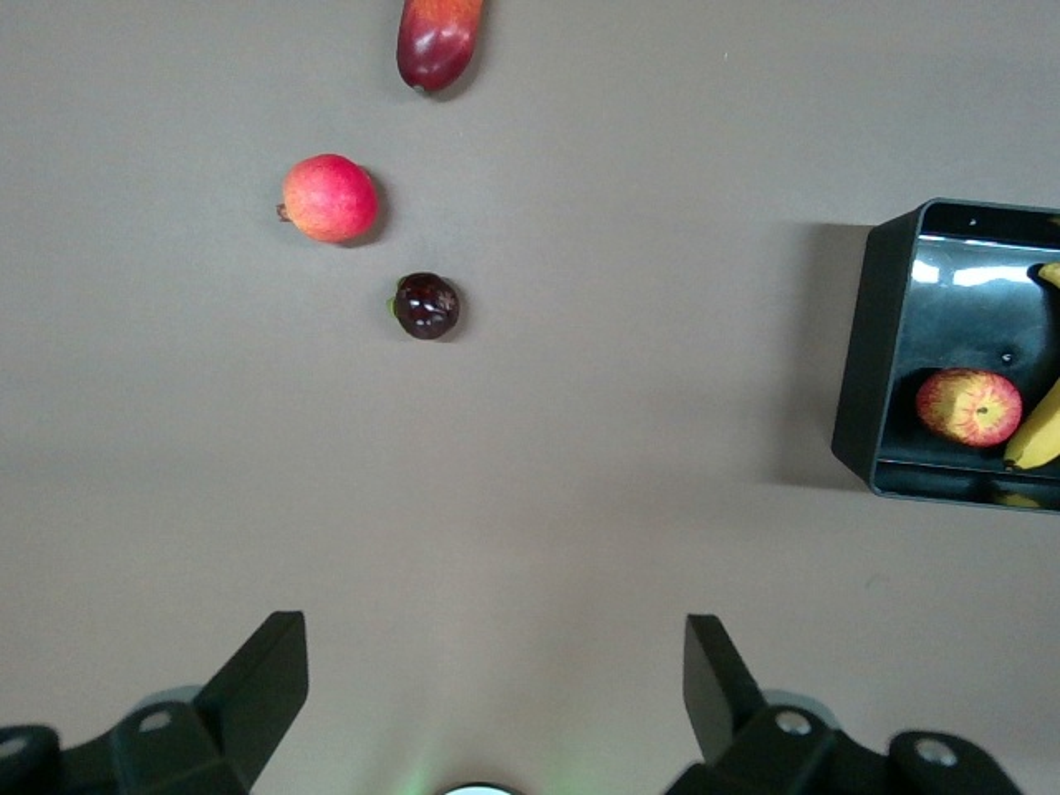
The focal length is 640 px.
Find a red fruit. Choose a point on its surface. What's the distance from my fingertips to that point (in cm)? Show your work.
Where the fingertips would meet: pixel (494, 647), depth ≈ 16.4 cm
Red fruit: pixel (328, 194), depth ≈ 54.4 cm
Forward = object depth - fingertip depth = 54.4 - 16.4 = 38.0 cm
Right of the fingertips ≈ -16.5 cm
Down from the fingertips ≈ -24.1 cm
Total distance = √(forward² + right² + down²) = √(38.0² + (-16.5)² + (-24.1)²) = 47.9 cm
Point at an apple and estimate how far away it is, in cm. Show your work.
Position in the image: (966, 404)
Opposite edges: (968, 368), (968, 444)
Span in pixels = 444 - 368 = 76 px
Physical span ≈ 6.7 cm
Distance = focal length · physical span / span in pixels = 640 · 6.7 / 76 = 56.4 cm
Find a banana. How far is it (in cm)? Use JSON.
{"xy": [1032, 446], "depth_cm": 58.2}
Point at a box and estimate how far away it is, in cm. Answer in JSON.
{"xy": [951, 297], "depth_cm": 59.9}
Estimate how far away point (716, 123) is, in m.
0.58
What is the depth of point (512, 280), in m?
0.61
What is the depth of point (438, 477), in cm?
64.6
